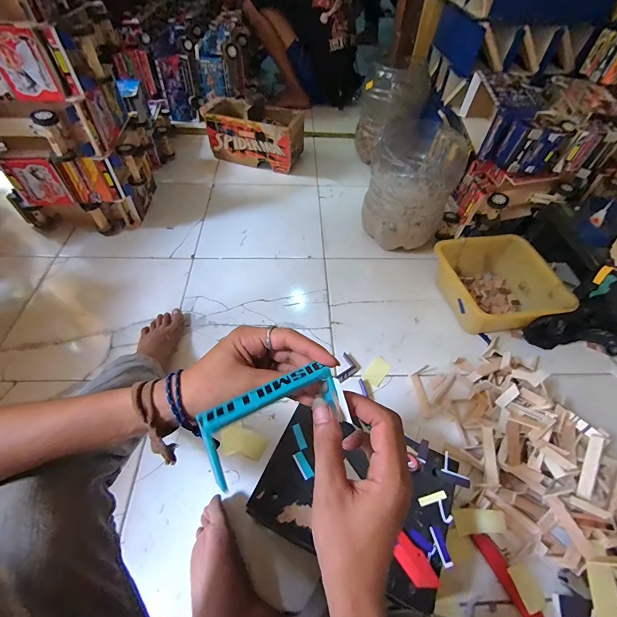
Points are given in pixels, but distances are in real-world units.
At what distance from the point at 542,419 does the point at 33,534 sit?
682mm

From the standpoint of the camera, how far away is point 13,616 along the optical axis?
0.784ft

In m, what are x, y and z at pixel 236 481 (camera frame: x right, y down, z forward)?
(-0.134, 0.325, 0.606)

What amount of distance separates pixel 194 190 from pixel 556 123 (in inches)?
43.53

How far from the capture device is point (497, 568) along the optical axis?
545 mm

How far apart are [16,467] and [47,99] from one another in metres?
0.808

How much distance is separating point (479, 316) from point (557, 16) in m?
0.869

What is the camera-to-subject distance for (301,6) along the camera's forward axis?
1.338 m

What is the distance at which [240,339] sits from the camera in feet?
0.940

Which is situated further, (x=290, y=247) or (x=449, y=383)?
(x=290, y=247)

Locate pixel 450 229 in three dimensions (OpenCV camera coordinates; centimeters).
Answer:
(43.8, -24.2, 99.6)

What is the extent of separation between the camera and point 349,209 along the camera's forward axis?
3.701ft

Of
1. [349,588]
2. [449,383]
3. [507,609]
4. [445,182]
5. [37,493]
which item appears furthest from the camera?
[445,182]

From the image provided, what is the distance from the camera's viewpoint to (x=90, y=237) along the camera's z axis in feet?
3.236

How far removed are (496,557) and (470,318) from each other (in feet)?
1.568

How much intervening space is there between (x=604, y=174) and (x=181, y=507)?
130.2cm

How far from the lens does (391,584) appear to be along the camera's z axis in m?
0.429

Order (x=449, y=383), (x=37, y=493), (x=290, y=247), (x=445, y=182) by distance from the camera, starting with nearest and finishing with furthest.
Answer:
1. (x=37, y=493)
2. (x=449, y=383)
3. (x=445, y=182)
4. (x=290, y=247)

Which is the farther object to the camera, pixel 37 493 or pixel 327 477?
pixel 37 493

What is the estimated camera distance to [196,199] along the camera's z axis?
1154 millimetres

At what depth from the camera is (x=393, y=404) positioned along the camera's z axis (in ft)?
2.342

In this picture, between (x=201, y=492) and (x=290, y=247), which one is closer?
(x=201, y=492)

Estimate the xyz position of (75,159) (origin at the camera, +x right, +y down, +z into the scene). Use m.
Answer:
(-0.577, -0.369, 0.804)
